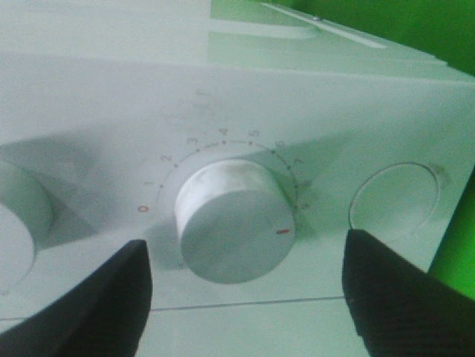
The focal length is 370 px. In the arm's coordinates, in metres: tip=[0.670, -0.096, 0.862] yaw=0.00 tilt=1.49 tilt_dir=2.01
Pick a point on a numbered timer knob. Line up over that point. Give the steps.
Numbered timer knob: pixel (234, 219)
Where the gripper would land: (238, 261)
Gap right in the picture ≈ 0.019 m
Gap up in the picture ≈ 0.002 m
Picture right, in the arm's axes = (cos(yaw), sin(yaw)) = (cos(0.00), sin(0.00)) = (1.000, 0.000)
Picture up, in the arm's axes = (-sin(yaw), cos(yaw)) = (0.000, 1.000)
Move = gap right × picture right + gap up × picture up = 0.019 × (1.000, 0.000) + 0.002 × (0.000, 1.000) = (0.019, 0.002) m
Target = tip + move = (0.670, -0.096) + (0.019, 0.002) = (0.689, -0.094) m
Distance to move = √(0.019² + 0.002²) = 0.019 m
Lined up before moving (within 0.02 m)? 0.019 < 0.02, so yes
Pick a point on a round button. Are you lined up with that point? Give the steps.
Round button: pixel (392, 201)
Where the gripper would land: (238, 261)
Gap right in the picture ≈ 0.014 m
Gap up in the picture ≈ 0.022 m
Picture right, in the arm's axes = (cos(yaw), sin(yaw)) = (cos(0.00), sin(0.00)) = (1.000, 0.000)
Picture up, in the arm's axes = (-sin(yaw), cos(yaw)) = (0.000, 1.000)
Move = gap right × picture right + gap up × picture up = 0.014 × (1.000, 0.000) + 0.022 × (0.000, 1.000) = (0.014, 0.022) m
Target = tip + move = (0.670, -0.096) + (0.014, 0.022) = (0.684, -0.074) m
Distance to move = √(0.014² + 0.022²) = 0.026 m
Lined up (within 0.02 m)? 0.026 ≥ 0.02, so no
